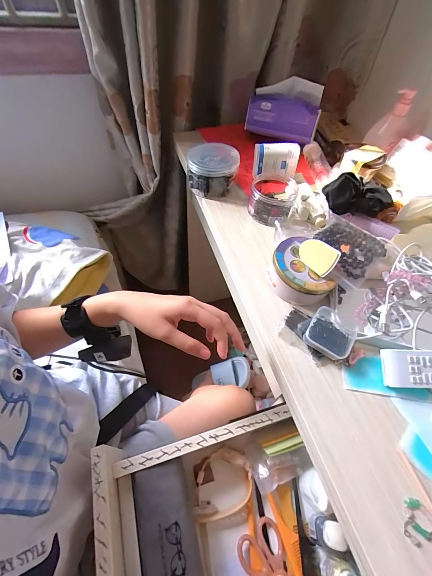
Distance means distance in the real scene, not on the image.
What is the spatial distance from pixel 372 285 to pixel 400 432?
0.202m

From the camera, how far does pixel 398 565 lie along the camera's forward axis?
243 millimetres

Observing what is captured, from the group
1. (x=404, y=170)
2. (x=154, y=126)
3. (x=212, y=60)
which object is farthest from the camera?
(x=212, y=60)

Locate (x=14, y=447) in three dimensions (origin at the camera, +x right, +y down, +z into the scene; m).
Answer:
(-0.158, 0.125, 0.210)

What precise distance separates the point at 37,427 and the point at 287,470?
0.316 meters

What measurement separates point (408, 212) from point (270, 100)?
0.355 meters

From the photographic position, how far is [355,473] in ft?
0.917

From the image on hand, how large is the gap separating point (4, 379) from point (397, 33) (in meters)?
0.940

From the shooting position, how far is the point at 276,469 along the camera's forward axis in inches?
14.42

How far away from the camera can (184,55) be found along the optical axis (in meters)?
0.592

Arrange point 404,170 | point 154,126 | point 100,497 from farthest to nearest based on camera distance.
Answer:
point 154,126
point 404,170
point 100,497

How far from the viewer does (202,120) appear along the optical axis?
0.771 metres

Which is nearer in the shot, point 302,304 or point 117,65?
point 302,304

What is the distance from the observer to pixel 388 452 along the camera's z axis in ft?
0.957

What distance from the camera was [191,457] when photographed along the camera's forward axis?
0.385 metres

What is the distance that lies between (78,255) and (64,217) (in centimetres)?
25.7

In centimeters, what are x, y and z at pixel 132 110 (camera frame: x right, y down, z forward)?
(-18.8, -40.2, 60.6)

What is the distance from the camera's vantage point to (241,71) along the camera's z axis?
2.264 feet

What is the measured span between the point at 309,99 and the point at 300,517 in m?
0.740

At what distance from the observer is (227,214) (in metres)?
0.496

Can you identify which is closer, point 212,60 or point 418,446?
point 418,446

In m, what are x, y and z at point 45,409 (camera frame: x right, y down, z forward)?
(-0.155, 0.110, 0.244)

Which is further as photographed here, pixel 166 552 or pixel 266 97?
pixel 266 97
